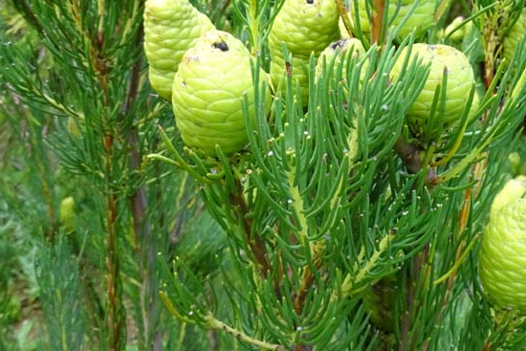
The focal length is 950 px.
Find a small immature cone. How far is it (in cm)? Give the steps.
Position in the image: (214, 94)
Edge pixels: (210, 156), (217, 31)
Apparent size = √((217 − 210)² + (156 − 31)²) = 125 px
Actual size ≈ 3.8 cm
Distance from the camera = focal length × actual size ÷ apparent size = 950 × 3.8 ÷ 125 = 28.9 cm
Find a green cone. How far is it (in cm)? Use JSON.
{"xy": [519, 254], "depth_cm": 32.4}
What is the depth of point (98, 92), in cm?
47.4
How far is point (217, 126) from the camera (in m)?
0.291
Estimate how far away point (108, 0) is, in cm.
46.8
